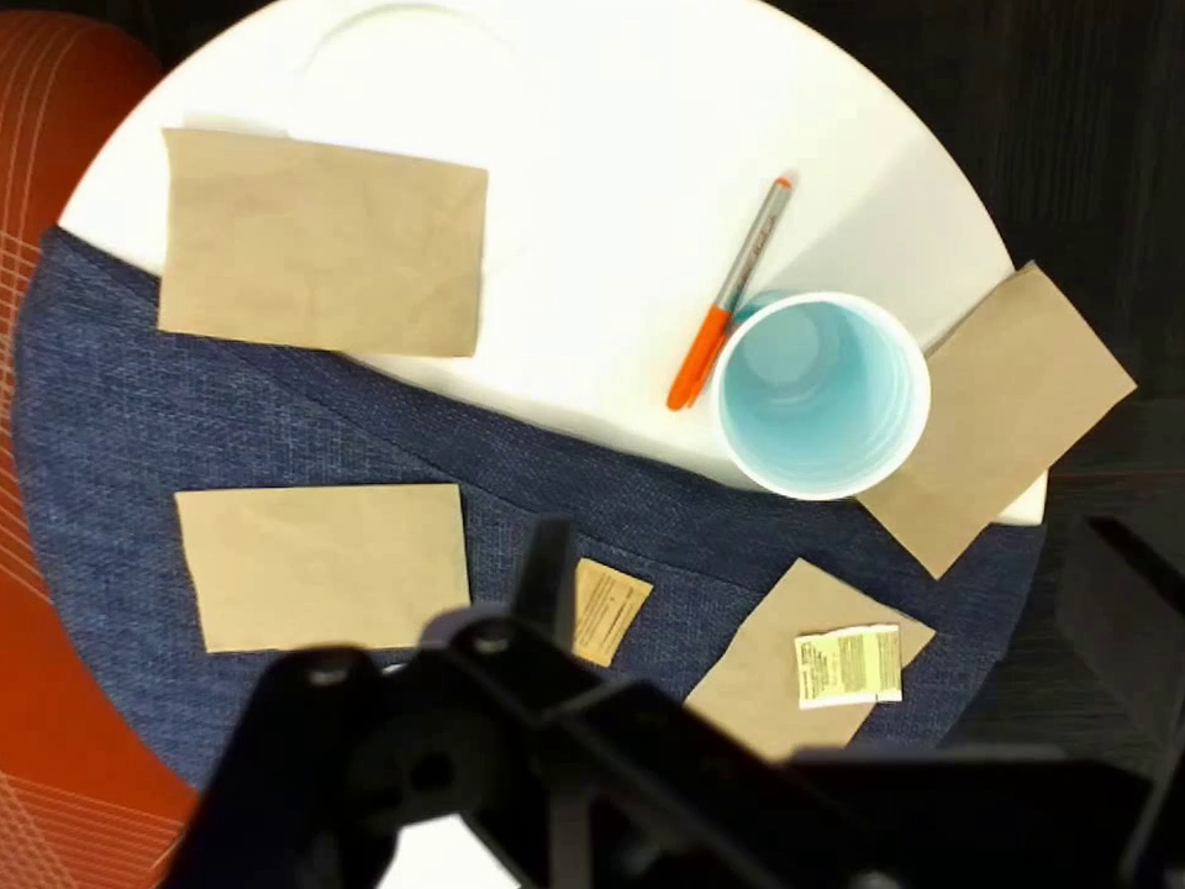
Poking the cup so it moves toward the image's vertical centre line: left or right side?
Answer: Right
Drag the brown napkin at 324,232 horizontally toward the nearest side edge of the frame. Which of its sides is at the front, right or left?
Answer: Left
